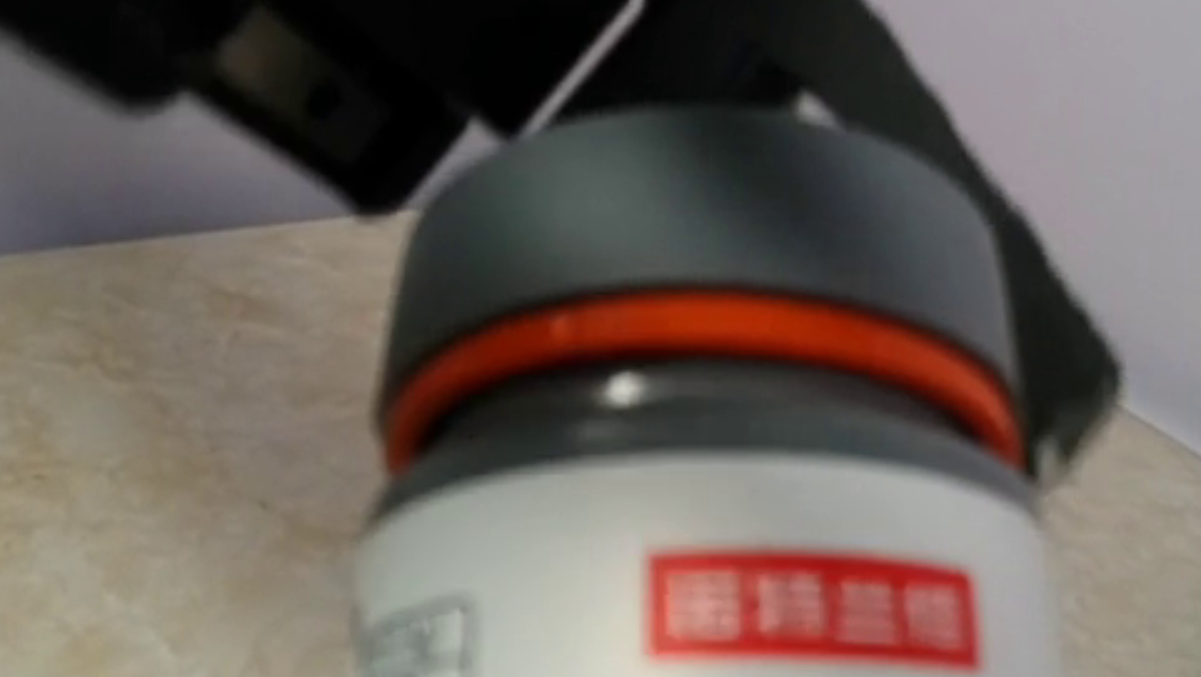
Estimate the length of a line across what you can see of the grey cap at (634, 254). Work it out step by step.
Actual size ≈ 4.4 cm
Endpoints: (407, 260), (993, 246)
Size in pixels = sqrt((993 - 407)^2 + (260 - 246)^2) = 586 px
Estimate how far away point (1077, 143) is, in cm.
74.4
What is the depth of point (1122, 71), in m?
0.71
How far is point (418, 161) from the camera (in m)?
0.16
